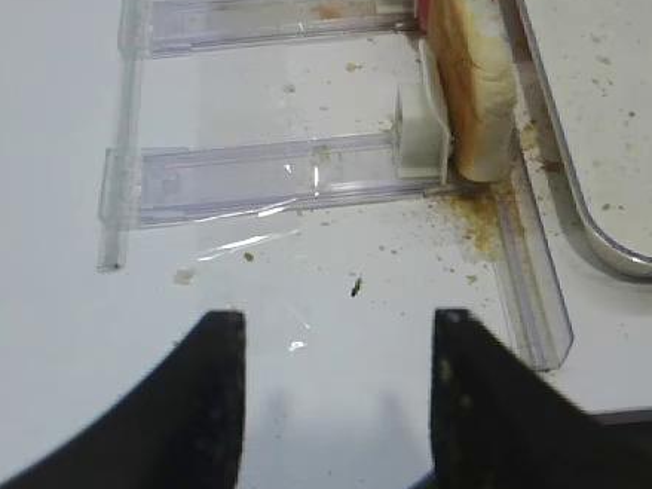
Estimate depth: the spot at pixel (235, 107). [cm] No need to be exact. Answer: 38
What's the depth to the spot at pixel (333, 413), in cm? No need to be exact. Answer: 30
The spot at pixel (278, 448) is how far from the camera, in cm? No need to be exact. Answer: 30
